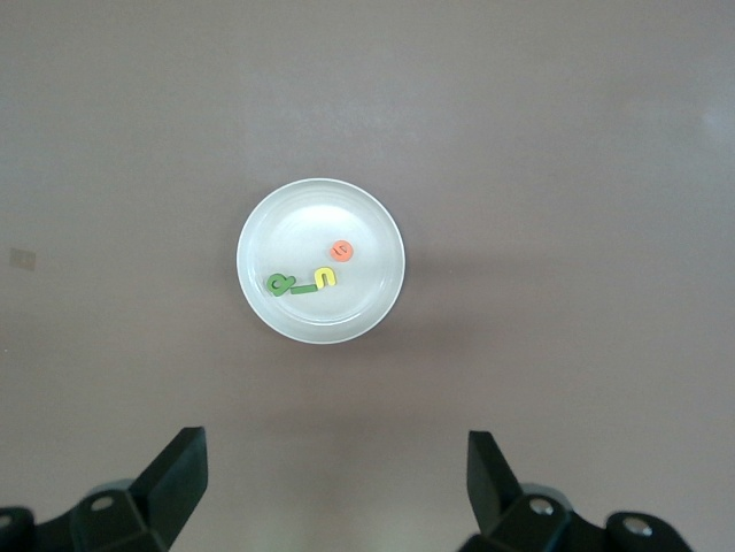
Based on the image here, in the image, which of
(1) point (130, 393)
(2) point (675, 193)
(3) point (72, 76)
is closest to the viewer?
(3) point (72, 76)

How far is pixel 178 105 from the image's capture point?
1.673 feet

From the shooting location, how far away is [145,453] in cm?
59.6

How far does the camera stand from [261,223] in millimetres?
527

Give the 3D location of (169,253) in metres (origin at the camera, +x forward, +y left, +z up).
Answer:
(0.544, 0.247, 0.030)

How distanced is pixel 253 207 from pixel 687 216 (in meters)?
0.533

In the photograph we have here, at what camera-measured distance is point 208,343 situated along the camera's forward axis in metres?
0.567

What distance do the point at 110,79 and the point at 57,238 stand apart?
0.201m

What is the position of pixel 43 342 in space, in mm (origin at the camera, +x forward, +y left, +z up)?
(563, 419, -82)

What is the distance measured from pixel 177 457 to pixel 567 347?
546 mm

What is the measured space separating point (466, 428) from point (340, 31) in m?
0.514

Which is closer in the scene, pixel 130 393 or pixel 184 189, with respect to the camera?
pixel 184 189

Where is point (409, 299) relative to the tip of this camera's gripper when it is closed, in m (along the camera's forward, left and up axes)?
(0.396, -0.060, 0.032)

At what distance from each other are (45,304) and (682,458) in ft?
2.846

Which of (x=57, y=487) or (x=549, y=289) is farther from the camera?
(x=57, y=487)

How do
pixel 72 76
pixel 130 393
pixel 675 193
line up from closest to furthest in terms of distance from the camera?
pixel 72 76 → pixel 675 193 → pixel 130 393

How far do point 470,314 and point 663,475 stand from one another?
0.363 m

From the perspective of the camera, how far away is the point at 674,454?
0.604 m

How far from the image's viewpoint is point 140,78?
50.4cm

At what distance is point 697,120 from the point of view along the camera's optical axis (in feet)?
1.713

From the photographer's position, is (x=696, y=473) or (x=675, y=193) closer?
(x=675, y=193)

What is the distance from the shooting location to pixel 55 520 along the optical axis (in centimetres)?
10.8

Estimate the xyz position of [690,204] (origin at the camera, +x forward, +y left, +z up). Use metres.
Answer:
(0.541, -0.394, 0.091)

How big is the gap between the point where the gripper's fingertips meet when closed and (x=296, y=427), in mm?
458

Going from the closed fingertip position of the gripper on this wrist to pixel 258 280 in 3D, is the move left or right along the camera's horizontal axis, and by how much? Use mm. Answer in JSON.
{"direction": "left", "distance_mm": 125}

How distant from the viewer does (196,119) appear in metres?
0.514

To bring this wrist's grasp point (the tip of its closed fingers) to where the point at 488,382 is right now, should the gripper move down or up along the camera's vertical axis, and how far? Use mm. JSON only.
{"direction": "down", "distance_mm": 77}
